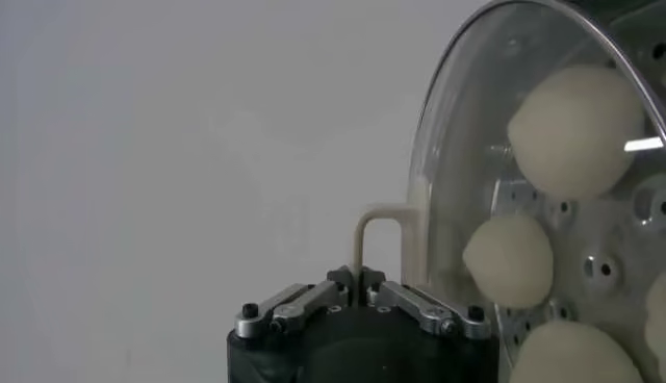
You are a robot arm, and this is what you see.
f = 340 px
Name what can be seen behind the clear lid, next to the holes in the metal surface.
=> Pale, rounded buns.
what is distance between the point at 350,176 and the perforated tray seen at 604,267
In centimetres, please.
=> about 36.6 cm
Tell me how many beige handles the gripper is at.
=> One.
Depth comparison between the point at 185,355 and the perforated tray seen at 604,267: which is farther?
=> the point at 185,355
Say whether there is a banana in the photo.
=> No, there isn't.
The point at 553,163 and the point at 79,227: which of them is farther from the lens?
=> the point at 79,227
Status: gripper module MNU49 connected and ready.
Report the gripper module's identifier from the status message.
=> The gripper module's identifier is MNU49.
